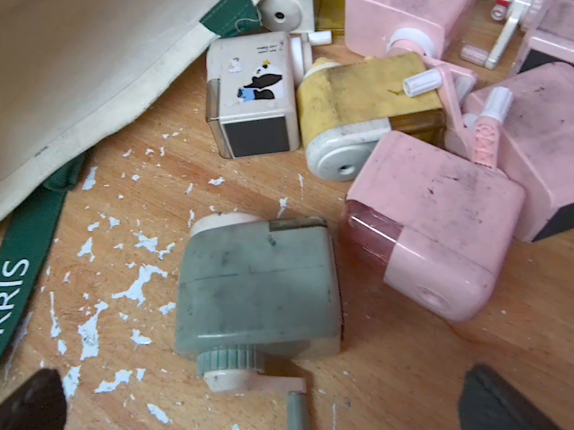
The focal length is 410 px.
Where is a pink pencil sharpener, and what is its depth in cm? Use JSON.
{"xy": [430, 215], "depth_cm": 20.7}
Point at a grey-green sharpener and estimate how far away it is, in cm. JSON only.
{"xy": [258, 279], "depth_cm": 20.2}
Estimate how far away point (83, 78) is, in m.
0.344
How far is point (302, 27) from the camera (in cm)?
35.3
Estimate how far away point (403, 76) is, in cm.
26.4
